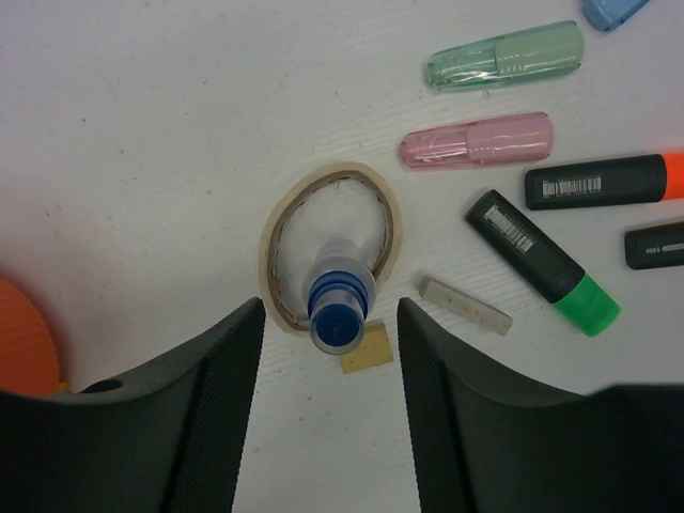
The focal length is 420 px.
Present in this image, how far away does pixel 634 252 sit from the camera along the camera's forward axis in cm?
24.3

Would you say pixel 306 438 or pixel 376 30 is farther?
pixel 306 438

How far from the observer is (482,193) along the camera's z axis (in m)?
0.248

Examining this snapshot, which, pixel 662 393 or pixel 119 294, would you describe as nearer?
pixel 662 393

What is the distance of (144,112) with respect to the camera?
0.801ft

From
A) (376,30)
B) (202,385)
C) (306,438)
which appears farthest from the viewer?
(306,438)

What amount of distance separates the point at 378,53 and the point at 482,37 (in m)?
0.060

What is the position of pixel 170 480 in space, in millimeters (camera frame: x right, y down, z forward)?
(-32, 40, 74)

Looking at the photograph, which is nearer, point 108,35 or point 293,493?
point 108,35

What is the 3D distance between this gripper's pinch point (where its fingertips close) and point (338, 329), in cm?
0.6

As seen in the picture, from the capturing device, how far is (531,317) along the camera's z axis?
0.842 feet

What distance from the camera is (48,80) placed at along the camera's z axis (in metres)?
0.242

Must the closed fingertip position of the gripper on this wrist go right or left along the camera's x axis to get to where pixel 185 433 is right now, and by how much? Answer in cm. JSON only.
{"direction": "left", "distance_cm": 2.4}

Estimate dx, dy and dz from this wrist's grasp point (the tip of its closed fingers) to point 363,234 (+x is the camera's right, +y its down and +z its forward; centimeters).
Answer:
(1.7, -3.9, 10.3)

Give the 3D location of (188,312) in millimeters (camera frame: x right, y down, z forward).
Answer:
(-99, 33, 258)

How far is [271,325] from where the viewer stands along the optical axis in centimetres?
25.9

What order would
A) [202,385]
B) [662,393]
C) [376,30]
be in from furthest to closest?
[376,30], [202,385], [662,393]

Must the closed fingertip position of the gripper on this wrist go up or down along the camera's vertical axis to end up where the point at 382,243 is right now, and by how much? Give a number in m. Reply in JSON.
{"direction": "up", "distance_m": 0.034}

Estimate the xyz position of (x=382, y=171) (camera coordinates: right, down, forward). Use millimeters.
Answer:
(20, -52, 247)

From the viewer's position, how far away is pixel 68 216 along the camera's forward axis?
252mm

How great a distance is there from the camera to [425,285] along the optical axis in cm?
24.7

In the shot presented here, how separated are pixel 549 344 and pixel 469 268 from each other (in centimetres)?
7.1

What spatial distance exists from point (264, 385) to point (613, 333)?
0.221 m

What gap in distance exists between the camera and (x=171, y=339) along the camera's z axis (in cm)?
26.0

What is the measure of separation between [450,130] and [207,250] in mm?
159

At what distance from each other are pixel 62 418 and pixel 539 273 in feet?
0.788

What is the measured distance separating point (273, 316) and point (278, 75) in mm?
142
